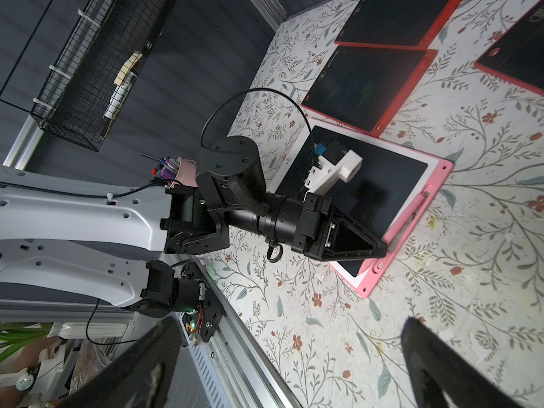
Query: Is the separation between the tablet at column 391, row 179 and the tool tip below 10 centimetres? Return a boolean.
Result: False
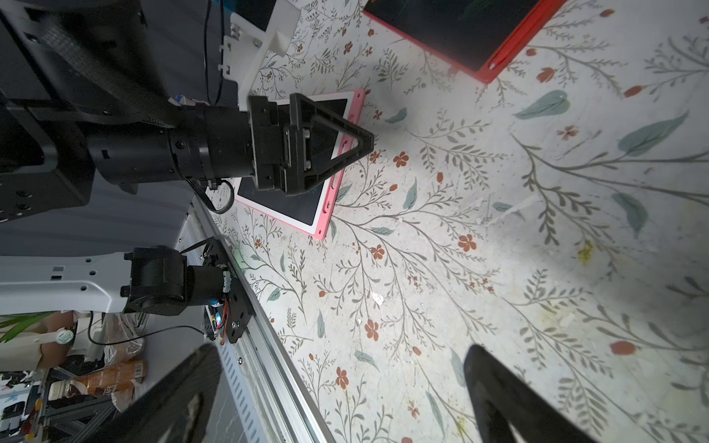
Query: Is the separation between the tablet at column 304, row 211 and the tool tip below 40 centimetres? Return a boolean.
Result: True
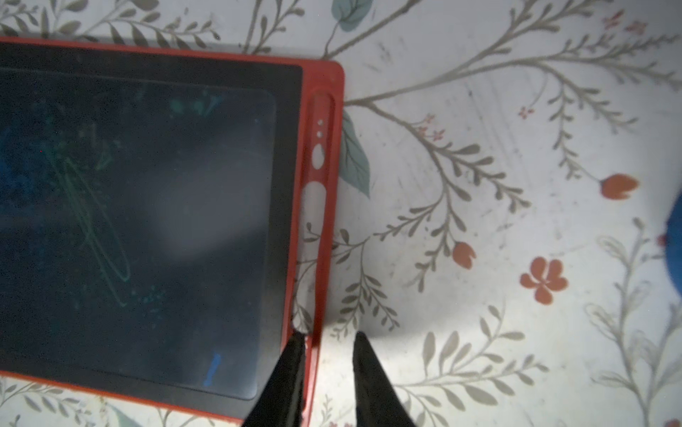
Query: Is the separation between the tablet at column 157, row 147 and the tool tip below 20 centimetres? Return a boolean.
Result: True
